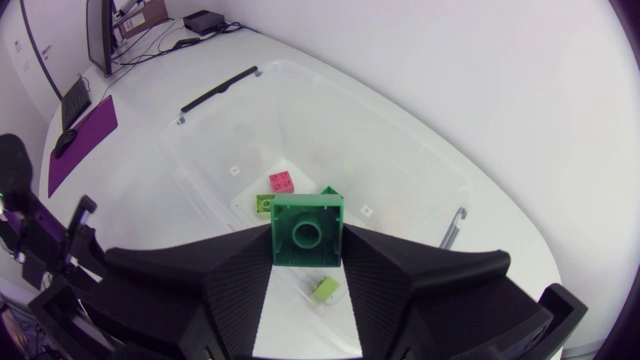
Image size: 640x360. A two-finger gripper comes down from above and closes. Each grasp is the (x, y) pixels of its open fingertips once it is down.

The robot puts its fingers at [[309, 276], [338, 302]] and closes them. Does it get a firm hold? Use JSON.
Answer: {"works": true}

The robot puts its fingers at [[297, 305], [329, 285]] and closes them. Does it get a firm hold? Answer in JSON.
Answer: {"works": false, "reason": "finger_hits_object"}

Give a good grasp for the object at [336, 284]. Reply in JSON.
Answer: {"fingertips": [[312, 279], [335, 299]]}

